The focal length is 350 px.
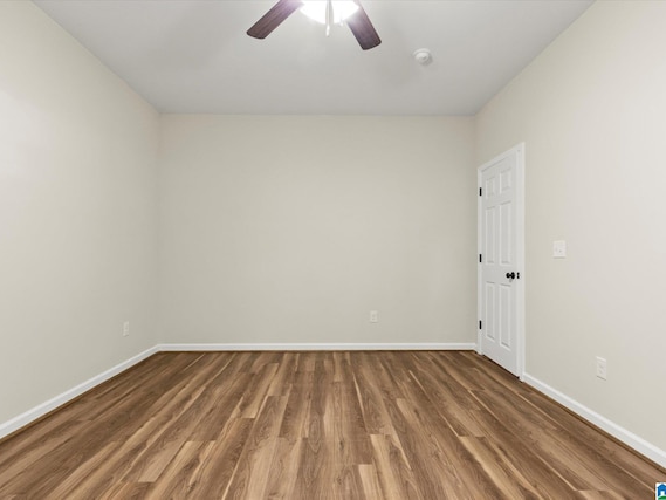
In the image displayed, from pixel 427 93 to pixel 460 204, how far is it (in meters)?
1.32

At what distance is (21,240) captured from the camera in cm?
217

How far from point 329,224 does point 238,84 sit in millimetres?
1736

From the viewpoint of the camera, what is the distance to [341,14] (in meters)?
1.90

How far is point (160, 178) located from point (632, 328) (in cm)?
444

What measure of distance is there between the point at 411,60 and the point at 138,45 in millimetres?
2209

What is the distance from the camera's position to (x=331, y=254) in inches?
162

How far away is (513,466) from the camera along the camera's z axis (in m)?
1.78

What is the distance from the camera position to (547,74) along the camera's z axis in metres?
2.83

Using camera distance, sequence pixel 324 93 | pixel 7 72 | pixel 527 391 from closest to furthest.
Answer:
1. pixel 7 72
2. pixel 527 391
3. pixel 324 93

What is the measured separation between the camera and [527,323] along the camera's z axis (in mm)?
3078

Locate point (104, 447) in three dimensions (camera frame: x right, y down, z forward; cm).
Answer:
(-127, 110, 191)

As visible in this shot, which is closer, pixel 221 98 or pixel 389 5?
pixel 389 5

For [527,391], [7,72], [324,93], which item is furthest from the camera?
[324,93]

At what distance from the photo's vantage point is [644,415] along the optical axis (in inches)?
77.0

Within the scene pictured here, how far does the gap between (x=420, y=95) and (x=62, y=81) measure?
3106 millimetres

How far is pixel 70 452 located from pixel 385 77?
11.7ft

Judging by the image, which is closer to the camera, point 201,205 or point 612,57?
point 612,57

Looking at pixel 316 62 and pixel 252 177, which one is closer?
pixel 316 62

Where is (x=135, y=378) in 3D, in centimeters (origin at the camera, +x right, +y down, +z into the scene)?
(-177, 115, 309)

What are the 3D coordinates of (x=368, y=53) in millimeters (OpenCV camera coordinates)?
(283, -1598, 2855)

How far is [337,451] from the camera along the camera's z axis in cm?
189

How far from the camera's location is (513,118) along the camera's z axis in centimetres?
333
